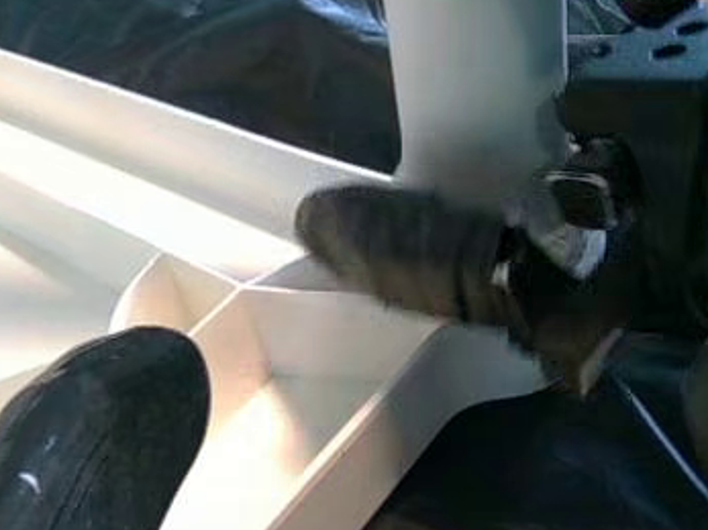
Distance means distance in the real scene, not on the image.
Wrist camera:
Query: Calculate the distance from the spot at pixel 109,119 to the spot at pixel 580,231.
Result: 7.4 in.
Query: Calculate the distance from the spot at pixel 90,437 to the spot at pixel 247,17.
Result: 11.1 in.
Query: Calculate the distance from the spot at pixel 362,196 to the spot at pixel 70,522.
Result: 4.2 in.
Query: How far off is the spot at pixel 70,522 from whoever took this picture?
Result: 2.6 in.
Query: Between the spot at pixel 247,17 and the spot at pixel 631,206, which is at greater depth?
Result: The spot at pixel 247,17.
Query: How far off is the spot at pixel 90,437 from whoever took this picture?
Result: 2.9 in.
